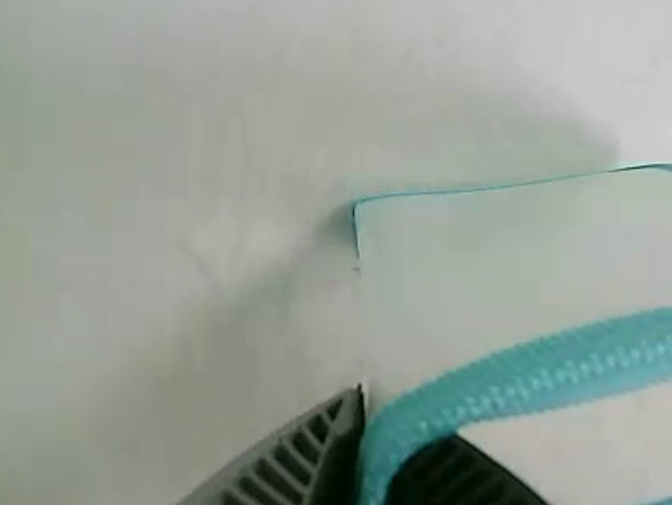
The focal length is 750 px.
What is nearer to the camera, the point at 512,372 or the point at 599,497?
the point at 512,372

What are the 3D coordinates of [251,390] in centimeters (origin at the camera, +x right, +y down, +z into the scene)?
(-3.2, 5.2, 28.9)

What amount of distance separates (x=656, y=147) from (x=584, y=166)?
1.19 inches

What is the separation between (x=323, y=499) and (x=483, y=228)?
0.512 feet

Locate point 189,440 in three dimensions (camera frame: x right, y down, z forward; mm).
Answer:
(-54, 70, 288)

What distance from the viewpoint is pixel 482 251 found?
9.96 inches

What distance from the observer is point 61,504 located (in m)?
0.29

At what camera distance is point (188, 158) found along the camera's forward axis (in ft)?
0.97

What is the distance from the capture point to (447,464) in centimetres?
11.6

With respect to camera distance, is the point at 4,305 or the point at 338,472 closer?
the point at 338,472

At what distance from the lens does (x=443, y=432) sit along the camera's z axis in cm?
12.1

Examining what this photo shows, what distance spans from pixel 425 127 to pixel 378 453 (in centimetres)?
19.5

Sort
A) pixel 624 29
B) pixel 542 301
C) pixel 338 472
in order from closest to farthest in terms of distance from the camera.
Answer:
pixel 338 472 < pixel 542 301 < pixel 624 29

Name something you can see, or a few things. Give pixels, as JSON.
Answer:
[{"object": "clear pouch", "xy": [540, 271]}]

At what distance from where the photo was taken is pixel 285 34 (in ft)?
0.98

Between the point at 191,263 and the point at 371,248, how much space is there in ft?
0.24

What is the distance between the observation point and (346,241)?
29.3 cm

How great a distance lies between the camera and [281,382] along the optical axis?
11.36 inches
